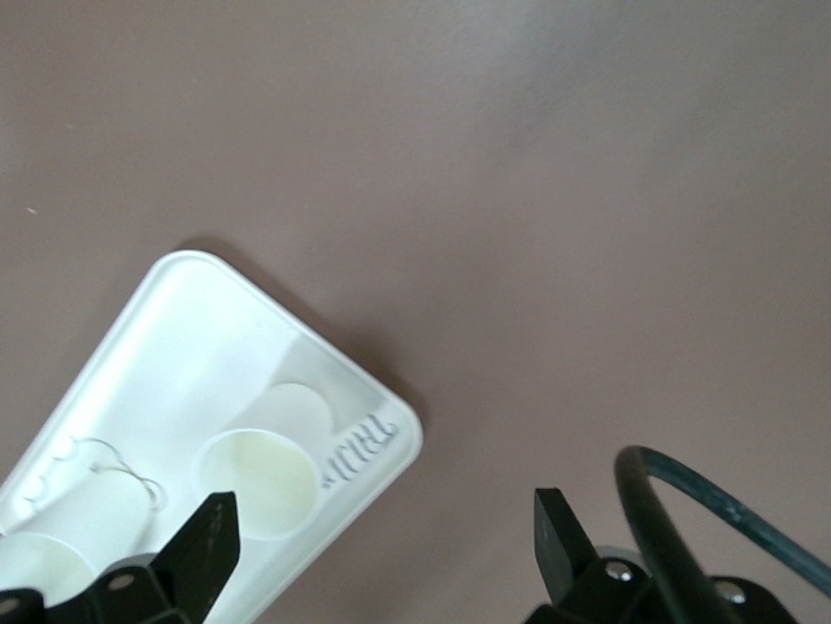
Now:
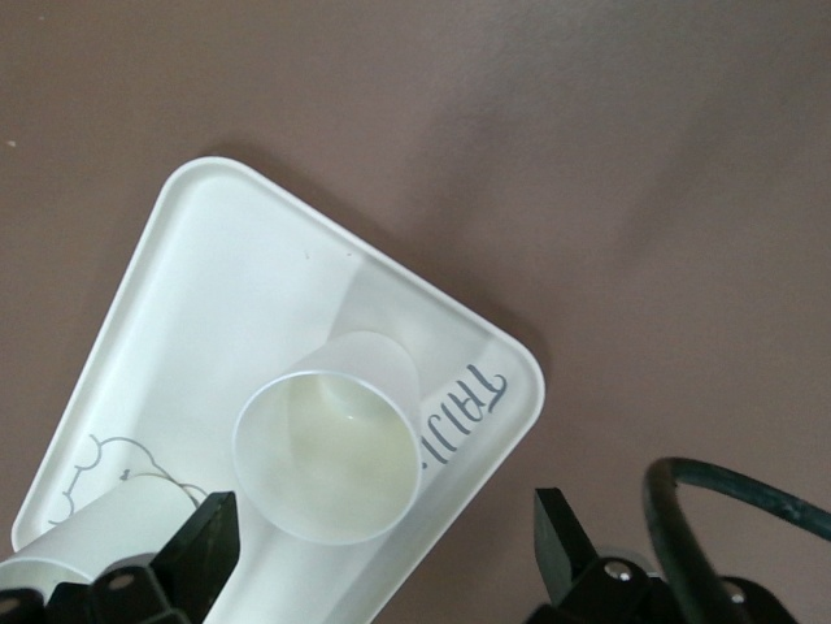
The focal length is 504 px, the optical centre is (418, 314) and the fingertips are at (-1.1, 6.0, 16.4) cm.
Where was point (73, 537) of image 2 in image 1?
[57, 519]
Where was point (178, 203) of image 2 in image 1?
[163, 278]
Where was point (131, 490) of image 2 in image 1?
[102, 481]
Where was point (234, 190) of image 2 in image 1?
[208, 275]
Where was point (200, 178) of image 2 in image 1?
[183, 264]
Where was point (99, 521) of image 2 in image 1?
[77, 506]
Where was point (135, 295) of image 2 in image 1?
[120, 339]
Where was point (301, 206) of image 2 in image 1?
[258, 294]
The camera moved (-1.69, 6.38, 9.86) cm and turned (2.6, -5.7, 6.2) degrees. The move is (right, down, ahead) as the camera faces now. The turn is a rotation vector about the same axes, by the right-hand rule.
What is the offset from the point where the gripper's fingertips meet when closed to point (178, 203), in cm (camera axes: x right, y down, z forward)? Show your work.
In image 1: (163, 278)
Lens distortion: small
With the camera's turn undone = (163, 278) rotated by (-2.6, 5.7, -6.2) degrees = (222, 326)
Disparity in y = 326 − 203 = 123 px
Pixels from centre = 326 − 314 = 12 px
Depth = (focal length × move down − pixels from centre × move ahead) ÷ disparity = (504 × 6.38 − 12 × 9.86) ÷ 123 = (3215.52 − 118.32) ÷ 123 = 3097.2 ÷ 123 = 25.2 cm
Right of the camera = (x − centre x) × depth ÷ focal length = (178 − 418) × 25.2 ÷ 504 = -12.0 cm
Down from the camera = (y − centre y) × depth ÷ focal length = (203 − 314) × 25.2 ÷ 504 = -5.5 cm
Offset = (right, down, depth) − fingertips = (-12.0, -5.5, 25.2) − (-1.1, 6.0, 16.4) = (-10.9, -11.5, 8.8) cm
Would the fingertips close on that exact spot? no
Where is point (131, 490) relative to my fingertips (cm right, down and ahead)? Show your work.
In image 1: (102, 481)
Lens distortion: small
With the camera's turn undone = (102, 481) rotated by (-2.6, 5.7, -6.2) degrees = (183, 527)
Disparity in x = 183 − 131 = 52 px
Pixels from centre = 183 − 418 = -235 px
Depth = (focal length × move right − pixels from centre × move ahead) ÷ disparity = (504 × (-1.69) − (-235) × 9.86) ÷ 52 = (-851.76 − (-2317.1)) ÷ 52 = 1465.34 ÷ 52 = 28.2 cm
Right of the camera ≈ -16.2 cm
Down from the camera ≈ 10.0 cm
Offset = (right, down, depth) − fingertips = (-16.2, 10.0, 28.2) − (-1.1, 6.0, 16.4) = (-15.1, 4.0, 11.8) cm
Would the fingertips close on that exact spot? no
